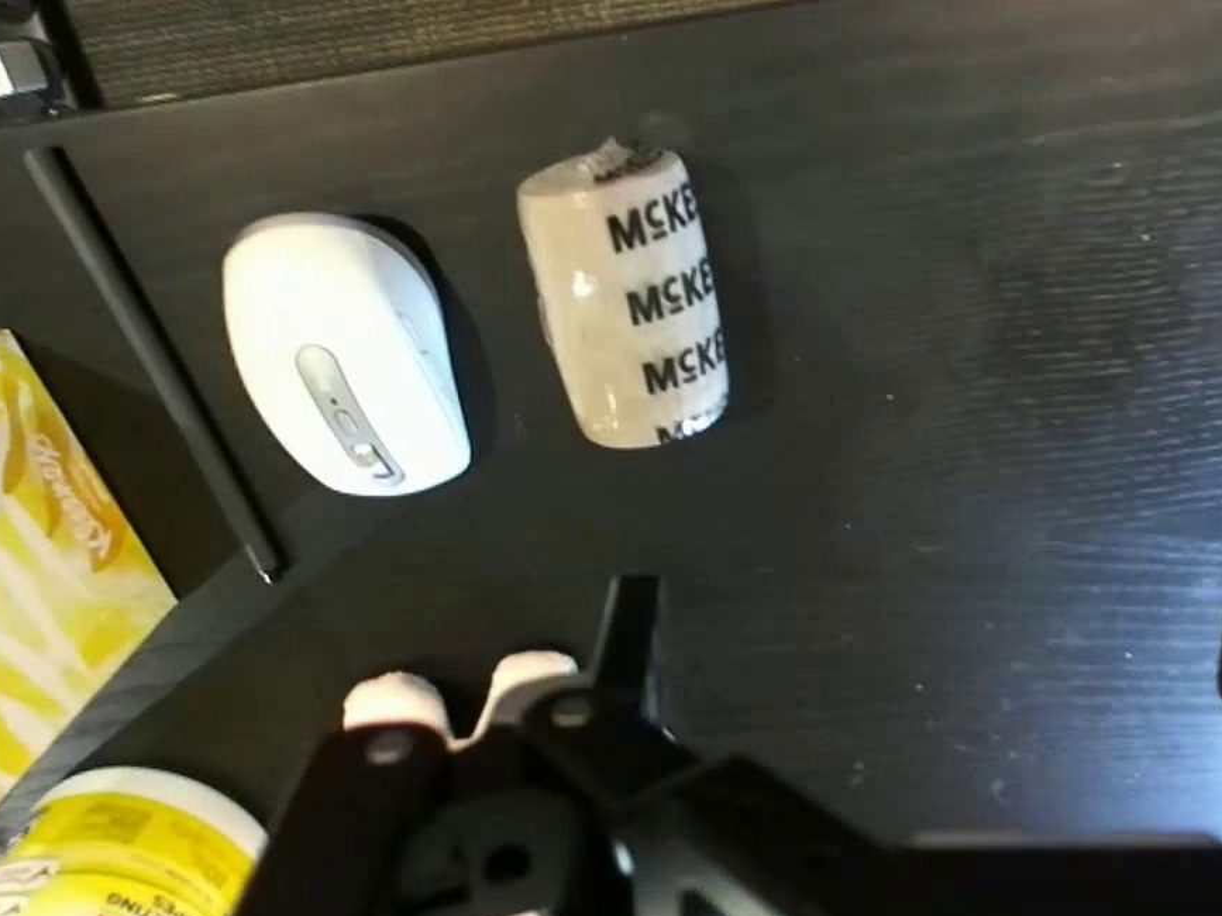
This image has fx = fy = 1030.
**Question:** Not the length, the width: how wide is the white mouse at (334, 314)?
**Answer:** The white mouse at (334, 314): about 6.2cm.

